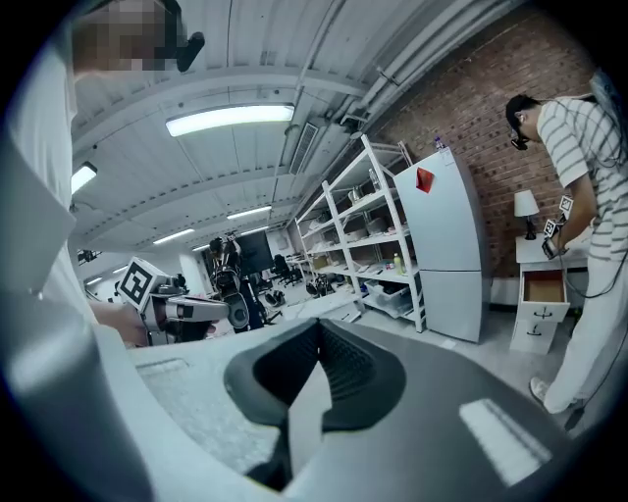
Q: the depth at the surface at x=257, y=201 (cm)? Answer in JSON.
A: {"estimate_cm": 431.9}
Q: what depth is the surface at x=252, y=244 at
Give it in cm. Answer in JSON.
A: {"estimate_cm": 255.1}
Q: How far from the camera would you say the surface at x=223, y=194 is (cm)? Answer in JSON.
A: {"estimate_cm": 315.5}
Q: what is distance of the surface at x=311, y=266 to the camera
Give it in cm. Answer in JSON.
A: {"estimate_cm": 353.2}
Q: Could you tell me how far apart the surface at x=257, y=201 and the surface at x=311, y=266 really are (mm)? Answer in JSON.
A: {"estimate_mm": 2663}
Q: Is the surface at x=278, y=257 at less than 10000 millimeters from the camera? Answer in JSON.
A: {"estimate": true}
